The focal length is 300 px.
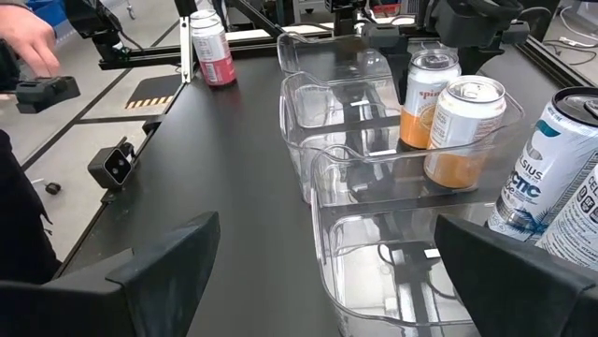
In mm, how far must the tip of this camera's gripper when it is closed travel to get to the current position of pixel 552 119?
222

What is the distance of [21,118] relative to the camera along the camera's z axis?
2465 millimetres

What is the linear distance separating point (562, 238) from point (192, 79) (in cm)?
70.5

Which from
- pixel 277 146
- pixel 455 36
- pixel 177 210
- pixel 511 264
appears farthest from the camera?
pixel 277 146

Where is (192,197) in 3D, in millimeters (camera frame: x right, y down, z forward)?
(-149, 39, 420)

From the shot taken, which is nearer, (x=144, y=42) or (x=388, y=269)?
(x=388, y=269)

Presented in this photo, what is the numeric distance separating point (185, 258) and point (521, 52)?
0.78m

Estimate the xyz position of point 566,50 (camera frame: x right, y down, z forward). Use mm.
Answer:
(2152, -965, 2428)

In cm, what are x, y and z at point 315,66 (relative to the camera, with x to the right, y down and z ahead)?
(3.4, -22.8, 67.2)

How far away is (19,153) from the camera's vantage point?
207.5 cm

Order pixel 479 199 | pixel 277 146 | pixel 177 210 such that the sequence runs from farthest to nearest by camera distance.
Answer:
pixel 277 146 > pixel 177 210 > pixel 479 199

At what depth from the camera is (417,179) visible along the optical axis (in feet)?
1.26

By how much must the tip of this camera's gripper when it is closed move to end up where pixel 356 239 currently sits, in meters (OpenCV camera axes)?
(0.053, 0.059, 0.231)

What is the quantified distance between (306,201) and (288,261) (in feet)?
0.28

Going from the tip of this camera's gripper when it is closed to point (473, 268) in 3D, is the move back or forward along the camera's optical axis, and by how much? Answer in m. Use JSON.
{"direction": "back", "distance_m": 0.022}

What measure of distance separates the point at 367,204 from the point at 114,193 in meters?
0.36

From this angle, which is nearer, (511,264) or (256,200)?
(511,264)

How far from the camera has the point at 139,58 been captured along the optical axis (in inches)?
31.18

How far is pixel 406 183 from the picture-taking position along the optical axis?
0.39 m

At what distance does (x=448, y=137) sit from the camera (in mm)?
324

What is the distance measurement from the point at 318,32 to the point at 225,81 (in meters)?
0.29

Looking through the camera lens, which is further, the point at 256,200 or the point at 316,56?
the point at 316,56

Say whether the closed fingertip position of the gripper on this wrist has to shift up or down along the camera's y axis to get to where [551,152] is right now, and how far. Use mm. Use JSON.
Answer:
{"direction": "up", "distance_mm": 32}

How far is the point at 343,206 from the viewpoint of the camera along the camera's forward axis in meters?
0.38

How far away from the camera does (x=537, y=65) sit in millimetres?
575

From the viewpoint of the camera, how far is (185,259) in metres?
0.08

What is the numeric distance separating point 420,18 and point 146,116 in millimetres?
2305
